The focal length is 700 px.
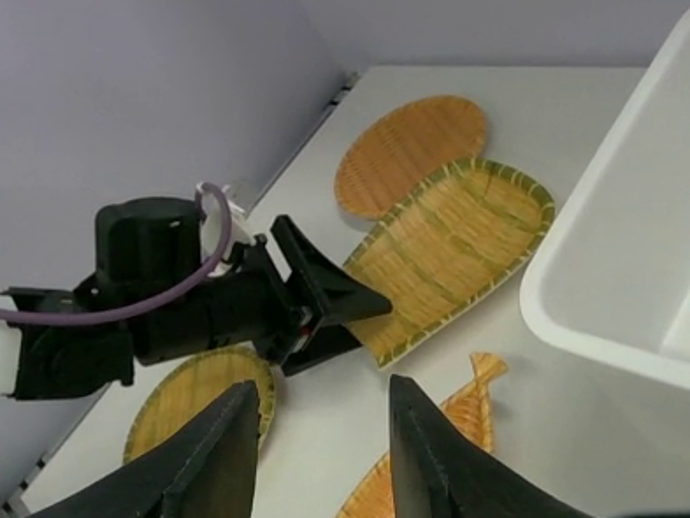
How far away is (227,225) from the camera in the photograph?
0.525 m

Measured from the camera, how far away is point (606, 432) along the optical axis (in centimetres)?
45.5

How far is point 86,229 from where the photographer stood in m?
0.830

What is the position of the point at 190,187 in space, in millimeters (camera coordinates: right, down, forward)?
(-201, -93, 912)

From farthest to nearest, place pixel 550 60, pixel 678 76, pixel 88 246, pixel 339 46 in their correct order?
pixel 339 46, pixel 88 246, pixel 550 60, pixel 678 76

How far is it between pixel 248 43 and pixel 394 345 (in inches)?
20.76

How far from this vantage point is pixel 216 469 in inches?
3.81

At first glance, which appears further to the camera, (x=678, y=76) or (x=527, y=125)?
(x=527, y=125)

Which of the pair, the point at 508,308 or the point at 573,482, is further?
the point at 508,308

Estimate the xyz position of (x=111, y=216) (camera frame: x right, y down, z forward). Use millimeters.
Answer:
(-158, -28, 472)

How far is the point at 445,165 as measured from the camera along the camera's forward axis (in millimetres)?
679

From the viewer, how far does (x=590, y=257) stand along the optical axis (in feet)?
1.265

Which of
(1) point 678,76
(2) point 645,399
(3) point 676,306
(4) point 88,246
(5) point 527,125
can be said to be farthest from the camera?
(4) point 88,246

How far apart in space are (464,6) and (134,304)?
525 millimetres

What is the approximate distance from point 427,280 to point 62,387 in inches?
12.46

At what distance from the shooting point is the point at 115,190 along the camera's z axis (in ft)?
2.769

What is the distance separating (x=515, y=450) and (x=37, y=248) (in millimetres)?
586

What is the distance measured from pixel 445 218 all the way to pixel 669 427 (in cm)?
33.6

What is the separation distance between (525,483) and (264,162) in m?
0.917

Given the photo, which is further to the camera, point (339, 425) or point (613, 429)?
point (339, 425)

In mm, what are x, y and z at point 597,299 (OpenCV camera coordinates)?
(144, 23, 394)

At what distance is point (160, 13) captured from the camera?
0.840m

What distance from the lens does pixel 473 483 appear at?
0.282 ft
